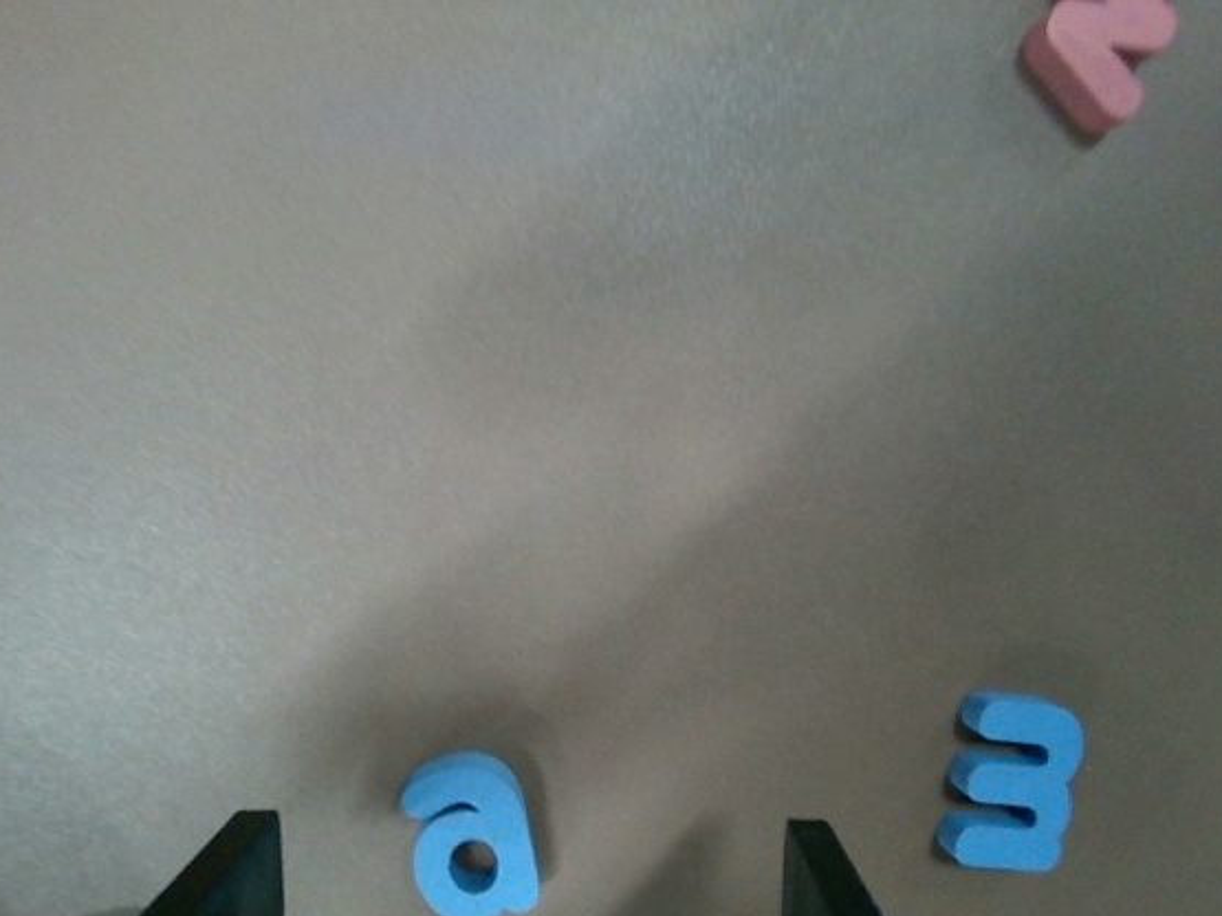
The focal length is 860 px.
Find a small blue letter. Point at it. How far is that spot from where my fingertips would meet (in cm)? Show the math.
Where the fingertips would meet: at (534, 860), depth ≈ 16.4 cm
Small blue letter: at (465, 793), depth ≈ 16.8 cm
Ahead = object depth − fingertip depth = 16.8 − 16.4 = 0.4 cm
Right of the fingertips ≈ -1.4 cm
Down from the fingertips ≈ -1.2 cm
Total distance = √(ahead² + right² + down²) = √(0.4² + (-1.4)² + (-1.2)²) = 1.9 cm
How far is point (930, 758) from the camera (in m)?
0.182
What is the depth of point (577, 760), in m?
0.176
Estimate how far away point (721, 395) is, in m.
0.170
